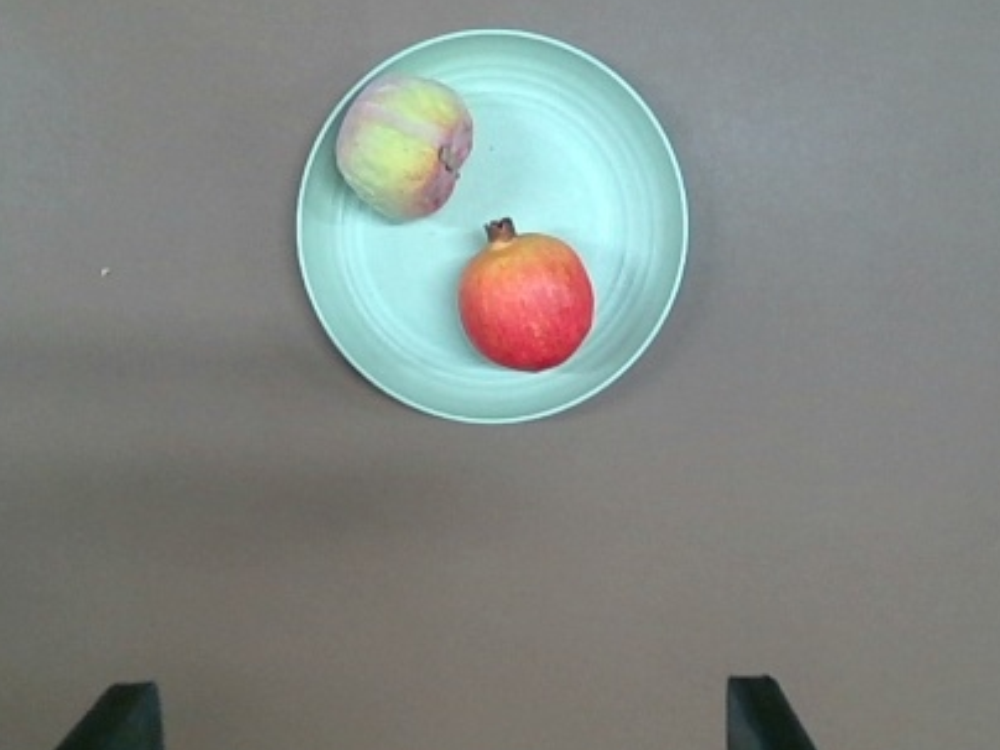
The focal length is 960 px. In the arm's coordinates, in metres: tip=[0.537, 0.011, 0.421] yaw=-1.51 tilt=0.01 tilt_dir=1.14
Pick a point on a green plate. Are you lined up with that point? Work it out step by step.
Green plate: at (602, 147)
Spot straight below the gripper: (489, 374)
Error right in the picture ≈ 0.068 m
Error up in the picture ≈ 0.133 m
Picture right, in the arm's axes = (cos(yaw), sin(yaw)) = (cos(-1.51), sin(-1.51)) = (0.061, -0.998)
Picture up, in the arm's axes = (-sin(yaw), cos(yaw)) = (0.998, 0.061)
Move = error right × picture right + error up × picture up = 0.068 × (0.061, -0.998) + 0.133 × (0.998, 0.061) = (0.137, -0.060) m
New position = tip + move = (0.537, 0.011) + (0.137, -0.060) = (0.674, -0.049) m
Length of the move = √(0.137² + (-0.060)²) = 0.150 m
Lined up (within 0.02 m)? 0.150 ≥ 0.02, so no
